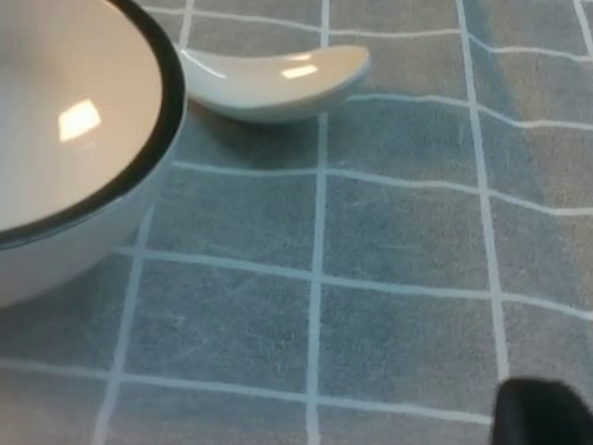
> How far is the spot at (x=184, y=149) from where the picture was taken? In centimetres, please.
32.1 cm
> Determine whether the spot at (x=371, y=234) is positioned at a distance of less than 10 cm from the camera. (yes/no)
No
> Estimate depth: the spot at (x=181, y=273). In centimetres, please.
28.6 cm
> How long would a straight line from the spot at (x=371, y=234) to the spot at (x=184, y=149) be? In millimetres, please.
62 mm
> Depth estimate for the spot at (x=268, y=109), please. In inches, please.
12.4 in
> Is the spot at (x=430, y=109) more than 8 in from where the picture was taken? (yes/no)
Yes
